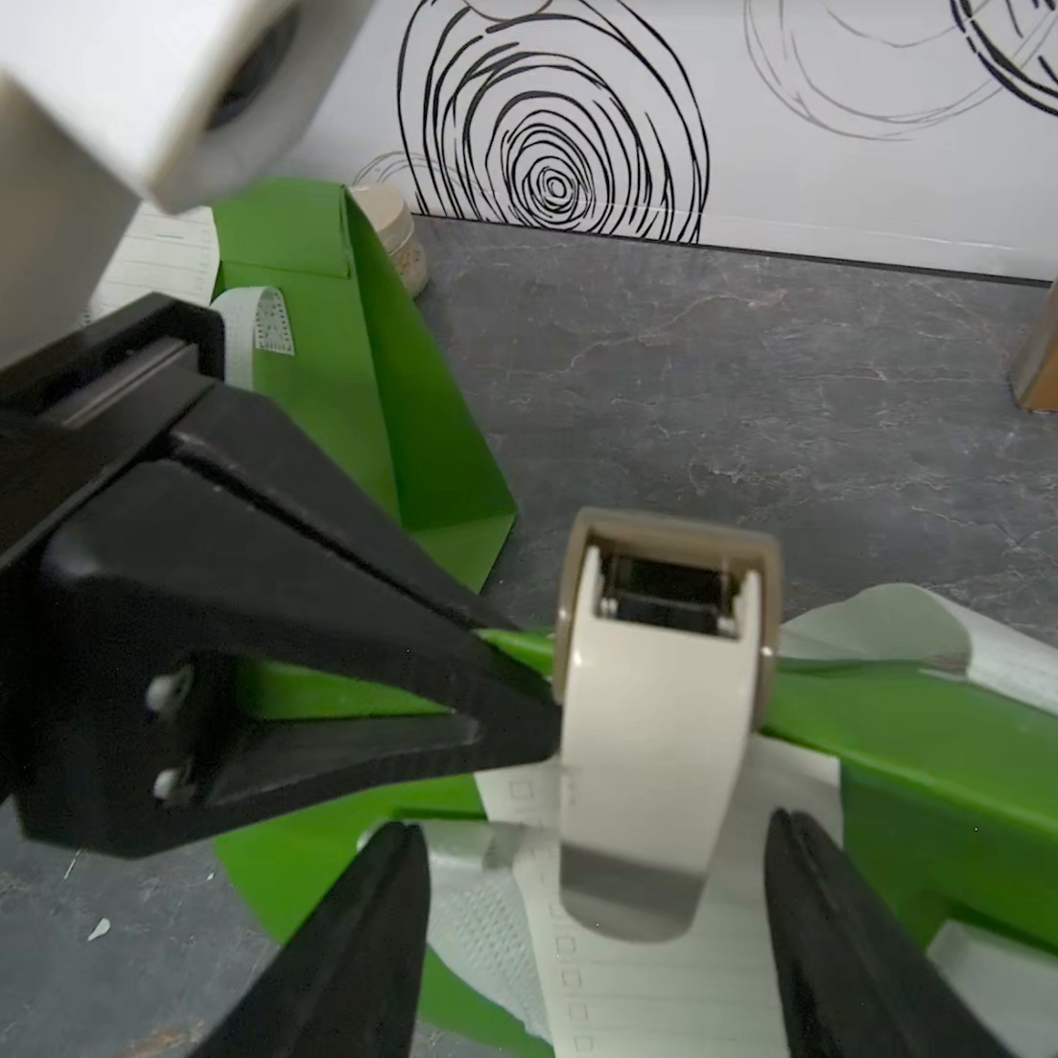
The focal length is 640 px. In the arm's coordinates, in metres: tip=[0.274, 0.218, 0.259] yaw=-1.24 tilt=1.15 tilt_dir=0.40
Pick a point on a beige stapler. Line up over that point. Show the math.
Beige stapler: at (654, 753)
Spot straight below the gripper: (599, 846)
Offset right in the image: about 0.010 m
Offset up in the image: about 0.007 m
Image right, in the arm's axes = (cos(yaw), sin(yaw)) = (cos(-1.24), sin(-1.24)) = (0.325, -0.946)
Image up, in the arm's axes = (-sin(yaw), cos(yaw)) = (0.946, 0.325)
Move = offset right * image right + offset up * image up = 0.010 * (0.325, -0.946) + 0.007 * (0.946, 0.325) = (0.010, -0.007) m
Goal = tip + move = (0.274, 0.218) + (0.010, -0.007) = (0.284, 0.211) m
Distance to move = sqrt(0.010^2 + (-0.007)^2) = 0.012 m
Lined up to begin with (within 0.02 m)? 0.012 < 0.02, so yes
